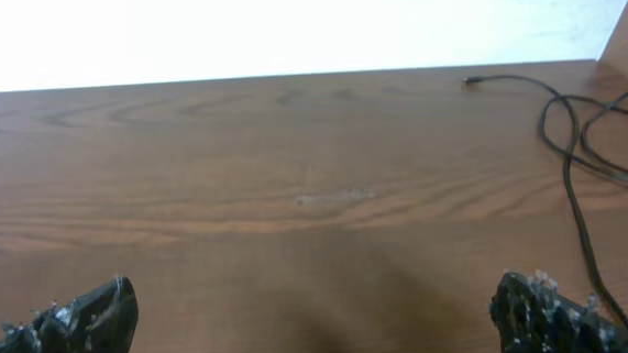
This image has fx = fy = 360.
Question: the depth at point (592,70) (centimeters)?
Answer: 59.8cm

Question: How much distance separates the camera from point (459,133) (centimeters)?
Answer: 45.8cm

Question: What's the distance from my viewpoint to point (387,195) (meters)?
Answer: 0.372m

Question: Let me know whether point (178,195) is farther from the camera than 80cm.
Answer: no

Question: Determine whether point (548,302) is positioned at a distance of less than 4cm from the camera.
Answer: no

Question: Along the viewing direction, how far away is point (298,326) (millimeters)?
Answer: 263mm

